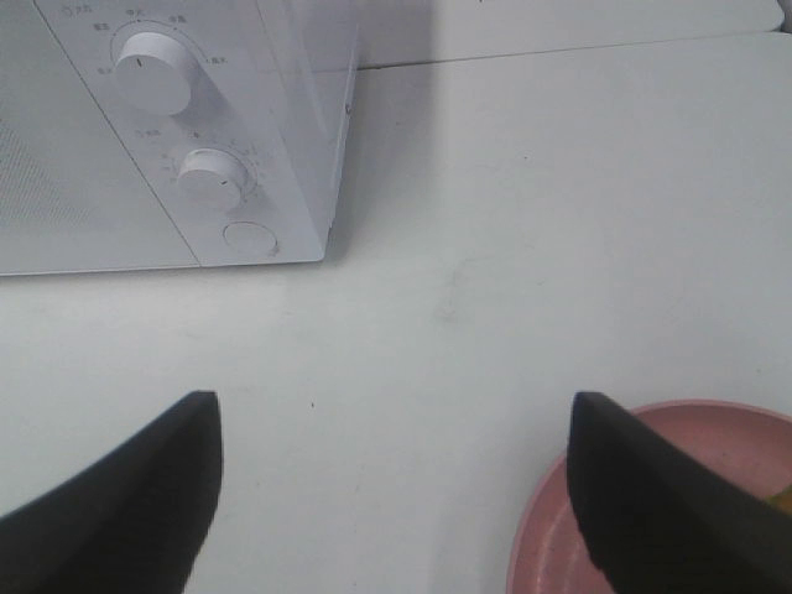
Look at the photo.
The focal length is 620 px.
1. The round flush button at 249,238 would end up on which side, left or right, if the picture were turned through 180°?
right
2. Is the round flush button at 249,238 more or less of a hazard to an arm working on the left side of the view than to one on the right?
more
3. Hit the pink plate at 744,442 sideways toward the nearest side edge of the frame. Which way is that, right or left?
right
